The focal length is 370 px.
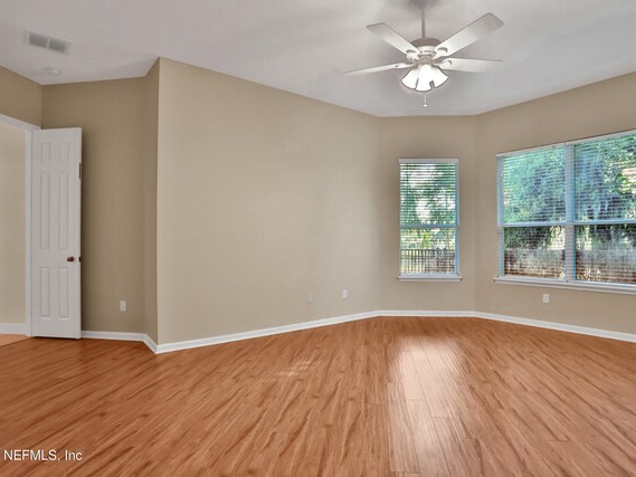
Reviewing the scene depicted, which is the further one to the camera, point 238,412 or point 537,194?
point 537,194

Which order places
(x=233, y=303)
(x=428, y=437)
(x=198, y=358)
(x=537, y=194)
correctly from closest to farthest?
1. (x=428, y=437)
2. (x=198, y=358)
3. (x=233, y=303)
4. (x=537, y=194)

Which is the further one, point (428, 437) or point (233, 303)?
point (233, 303)

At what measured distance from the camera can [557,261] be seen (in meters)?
4.84

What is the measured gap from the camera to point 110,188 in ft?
14.1

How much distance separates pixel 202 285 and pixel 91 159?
6.72 feet

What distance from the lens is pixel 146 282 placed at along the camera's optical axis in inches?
161

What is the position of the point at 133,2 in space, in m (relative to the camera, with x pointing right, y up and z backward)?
(-1.45, 1.85, -2.88)

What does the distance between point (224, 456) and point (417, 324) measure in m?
3.57

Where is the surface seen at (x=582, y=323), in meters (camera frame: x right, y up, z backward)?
(3.27, -1.05, -4.58)

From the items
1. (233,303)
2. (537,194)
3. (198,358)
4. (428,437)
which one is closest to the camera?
(428,437)

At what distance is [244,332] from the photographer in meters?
4.30

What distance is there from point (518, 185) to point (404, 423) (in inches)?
162

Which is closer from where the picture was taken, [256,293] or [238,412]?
[238,412]

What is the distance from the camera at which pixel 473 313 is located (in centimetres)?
548

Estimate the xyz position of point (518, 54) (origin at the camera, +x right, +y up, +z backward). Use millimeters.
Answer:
(2005, 1849, -3710)

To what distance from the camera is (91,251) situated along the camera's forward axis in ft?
14.2

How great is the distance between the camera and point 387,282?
5583mm

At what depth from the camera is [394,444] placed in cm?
209

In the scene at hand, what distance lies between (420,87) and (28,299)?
4850 millimetres

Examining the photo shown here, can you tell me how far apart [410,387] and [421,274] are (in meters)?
2.85

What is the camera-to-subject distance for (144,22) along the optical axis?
10.4ft

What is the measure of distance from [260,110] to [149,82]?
126 cm
